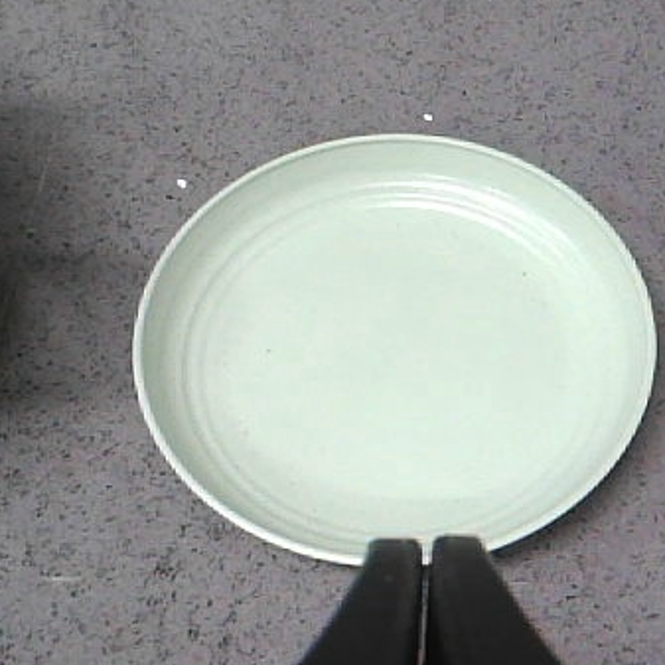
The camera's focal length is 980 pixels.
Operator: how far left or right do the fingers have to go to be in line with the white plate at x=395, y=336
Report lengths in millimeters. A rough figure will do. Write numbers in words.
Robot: left: eleven millimetres
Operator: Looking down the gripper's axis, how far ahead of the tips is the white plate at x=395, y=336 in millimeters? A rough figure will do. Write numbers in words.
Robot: two hundred sixty-seven millimetres
